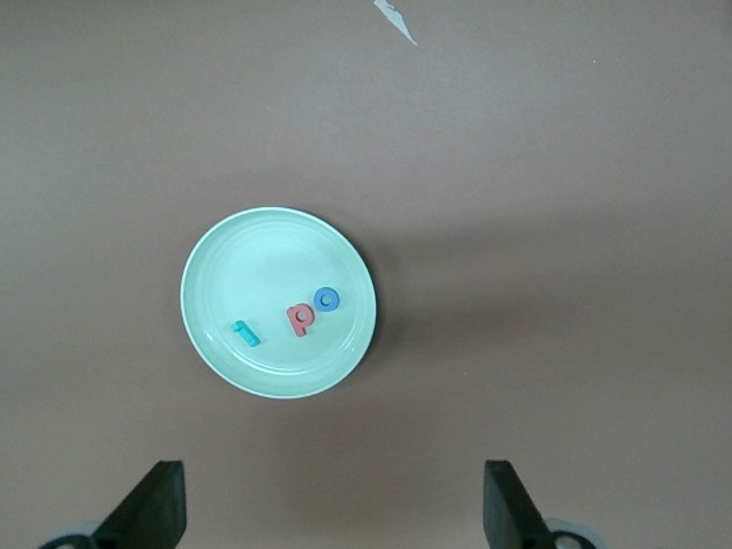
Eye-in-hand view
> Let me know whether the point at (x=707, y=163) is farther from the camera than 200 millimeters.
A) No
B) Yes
B)
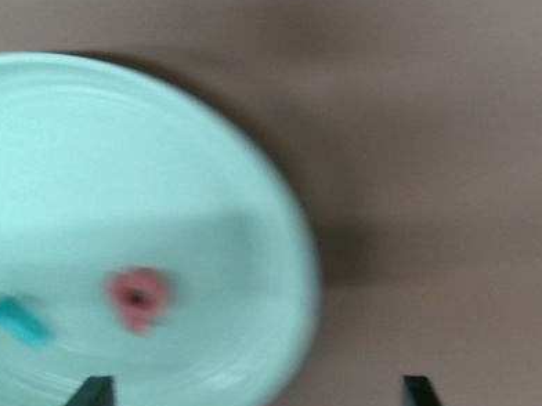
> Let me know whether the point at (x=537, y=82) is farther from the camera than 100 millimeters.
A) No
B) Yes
B)
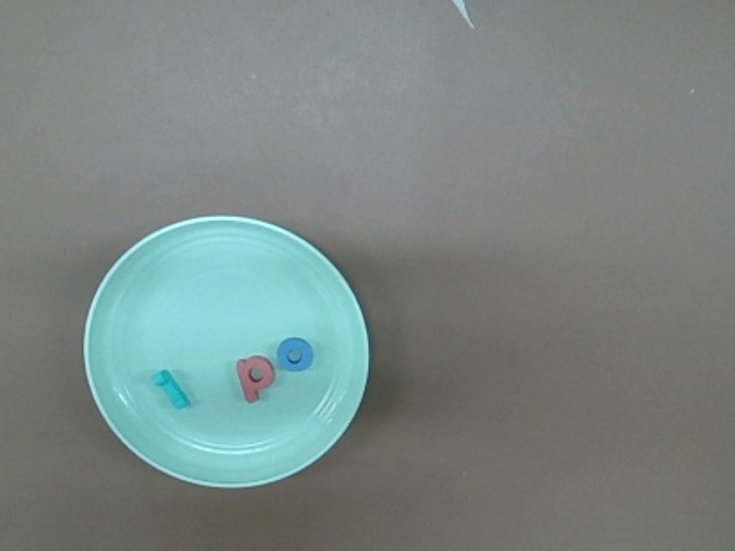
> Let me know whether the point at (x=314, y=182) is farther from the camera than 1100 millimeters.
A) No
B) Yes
A)
